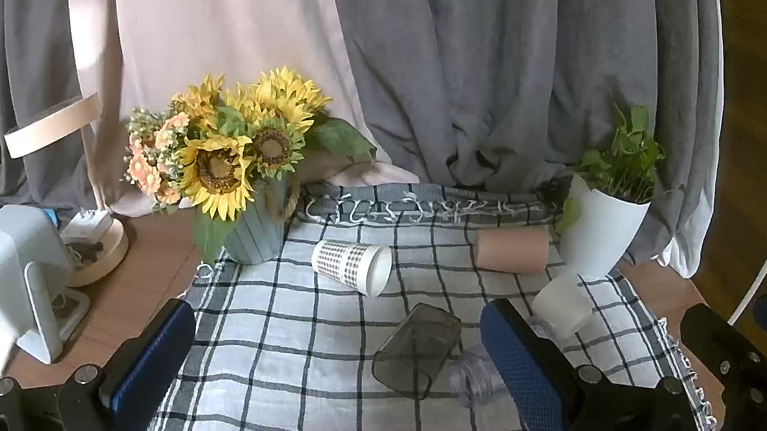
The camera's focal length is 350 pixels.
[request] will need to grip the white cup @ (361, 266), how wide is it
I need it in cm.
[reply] 5.5 cm
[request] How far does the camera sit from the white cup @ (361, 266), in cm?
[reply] 42.1 cm
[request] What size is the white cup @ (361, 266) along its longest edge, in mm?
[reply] 107 mm
